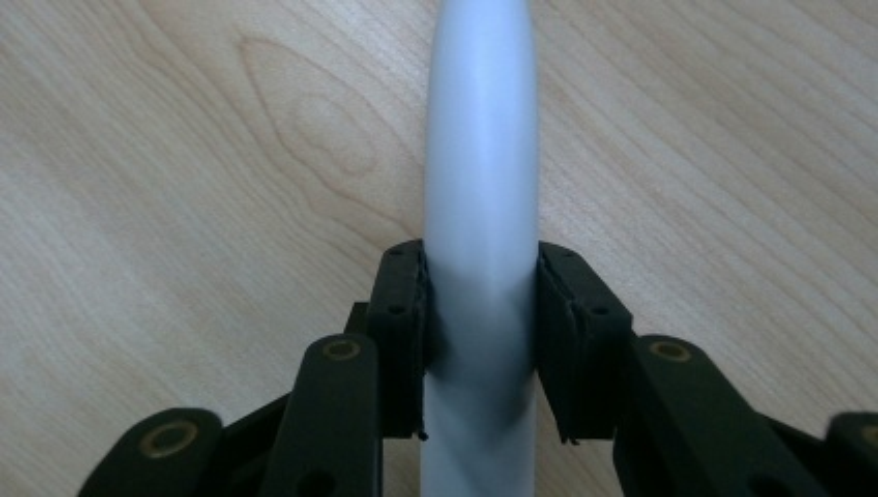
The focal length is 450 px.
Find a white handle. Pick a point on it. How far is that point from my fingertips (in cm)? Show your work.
Where the fingertips would meet: pixel (473, 274), depth: about 11.2 cm
White handle: pixel (481, 208), depth: about 8.2 cm
Ahead = object depth - fingertip depth = 8.2 - 11.2 = -3.0 cm
Right of the fingertips: about -0.1 cm
Down from the fingertips: about -1.4 cm
Total distance = sqrt(ahead^2 + right^2 + down^2) = sqrt((-3.0)^2 + (-0.1)^2 + (-1.4)^2) = 3.3 cm
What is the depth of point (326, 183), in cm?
11.1
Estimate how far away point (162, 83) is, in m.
0.11
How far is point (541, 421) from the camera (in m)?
0.11
